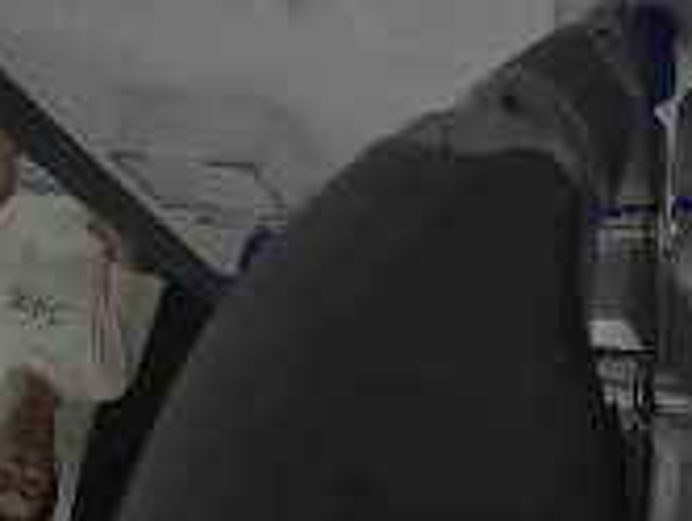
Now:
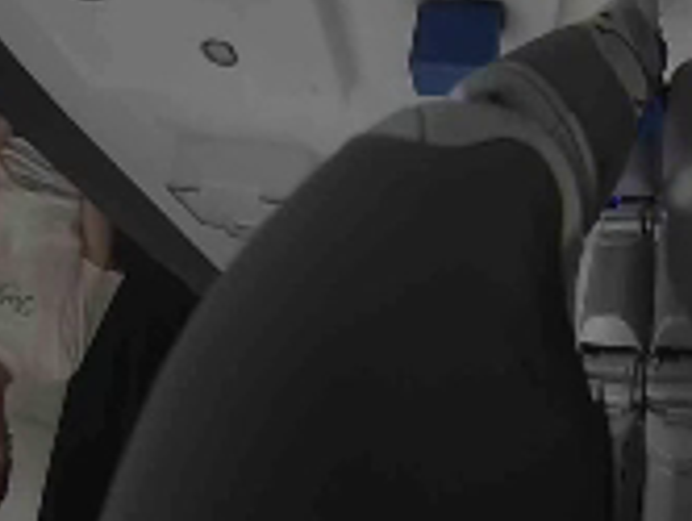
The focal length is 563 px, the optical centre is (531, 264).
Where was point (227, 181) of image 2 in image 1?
[175, 144]
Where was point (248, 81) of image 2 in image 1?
[175, 0]
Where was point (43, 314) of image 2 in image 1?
[74, 324]
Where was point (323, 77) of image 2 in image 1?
out of view
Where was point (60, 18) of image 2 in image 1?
out of view
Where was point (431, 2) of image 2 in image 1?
out of view
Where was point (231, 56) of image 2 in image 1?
out of view
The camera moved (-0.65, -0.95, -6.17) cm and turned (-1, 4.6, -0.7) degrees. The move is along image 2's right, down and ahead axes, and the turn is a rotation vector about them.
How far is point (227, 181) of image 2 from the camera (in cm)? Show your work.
Match in image 1: (175, 144)
Lens distortion: too large to triangulate
Depth by eye ≈ 22.3 cm
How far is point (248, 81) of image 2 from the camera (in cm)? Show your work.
Match in image 1: (175, 0)
Lens distortion: too large to triangulate
Depth by eye ≈ 17.4 cm
